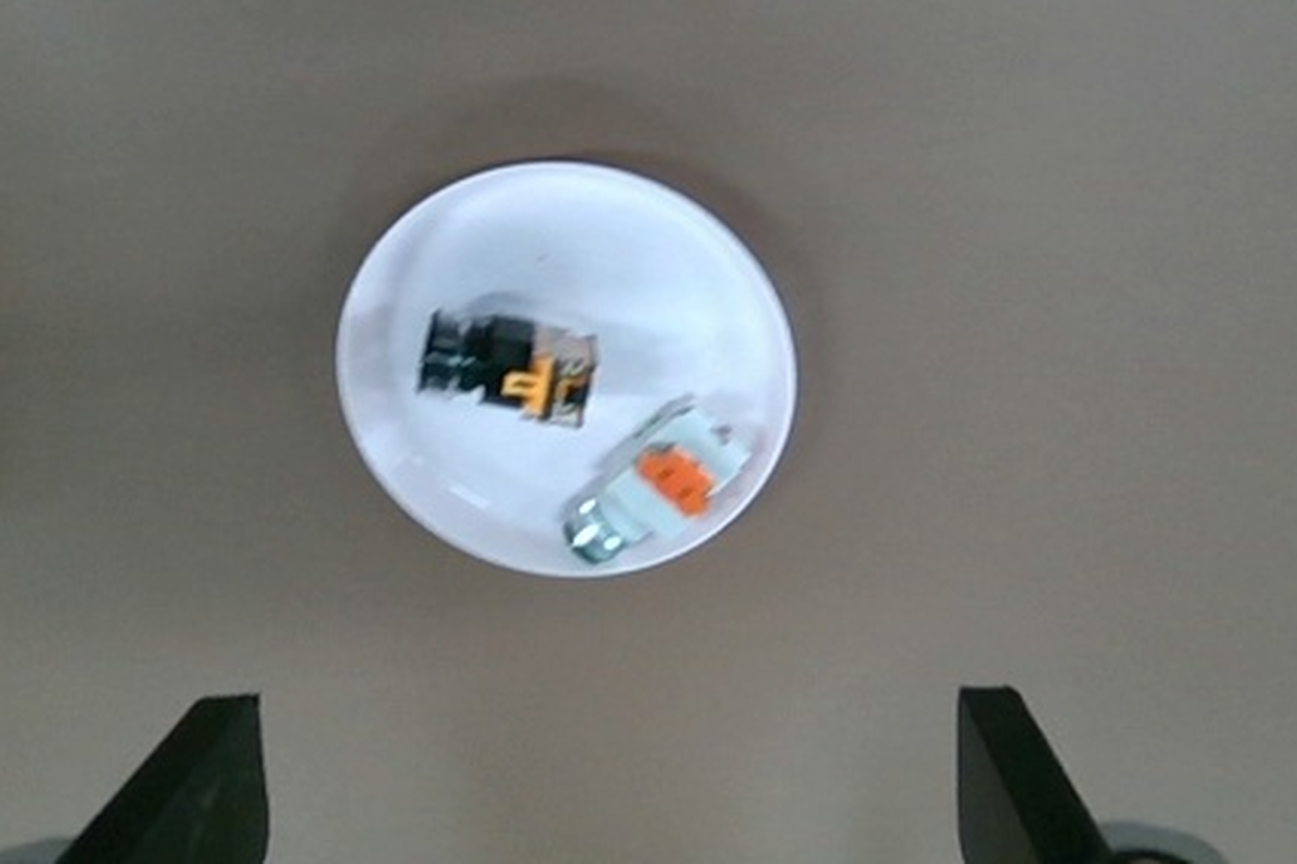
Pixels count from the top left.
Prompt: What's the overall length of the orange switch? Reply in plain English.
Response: close to 6.6 cm

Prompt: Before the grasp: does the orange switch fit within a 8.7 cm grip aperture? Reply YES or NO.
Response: YES

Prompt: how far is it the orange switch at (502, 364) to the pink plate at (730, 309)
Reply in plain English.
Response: Roughly 9.4 cm.

